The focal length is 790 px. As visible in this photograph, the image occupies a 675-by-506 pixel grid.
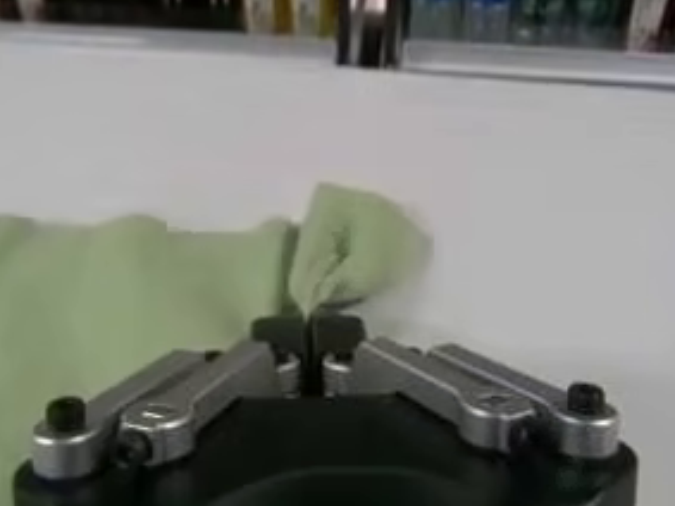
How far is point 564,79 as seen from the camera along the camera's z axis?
1.12 m

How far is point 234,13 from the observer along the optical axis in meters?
1.19

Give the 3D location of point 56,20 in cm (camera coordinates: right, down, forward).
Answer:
(-43.8, -36.2, 120.4)

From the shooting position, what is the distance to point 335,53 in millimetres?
1143

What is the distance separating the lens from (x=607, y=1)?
1103 mm

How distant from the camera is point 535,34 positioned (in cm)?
114.6

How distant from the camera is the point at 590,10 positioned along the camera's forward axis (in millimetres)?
1114

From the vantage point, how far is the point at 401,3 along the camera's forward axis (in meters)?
1.08

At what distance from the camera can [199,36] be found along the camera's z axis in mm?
1165

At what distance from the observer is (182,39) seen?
116.2 cm
